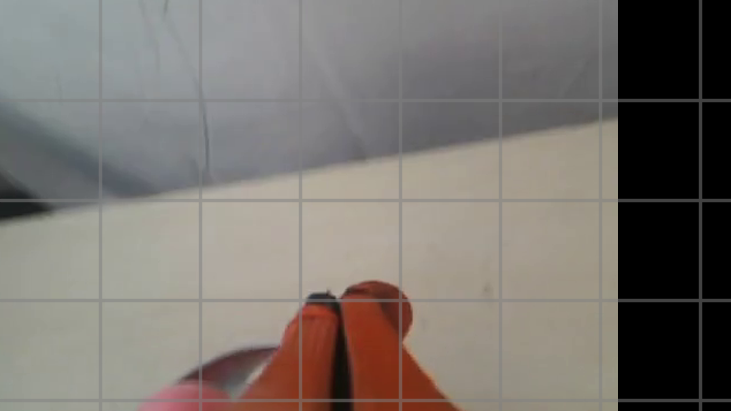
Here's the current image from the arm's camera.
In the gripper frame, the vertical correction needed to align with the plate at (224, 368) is 241 millimeters down.
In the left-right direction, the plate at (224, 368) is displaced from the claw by 96 millimeters to the left.
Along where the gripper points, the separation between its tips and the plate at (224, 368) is 295 millimeters.
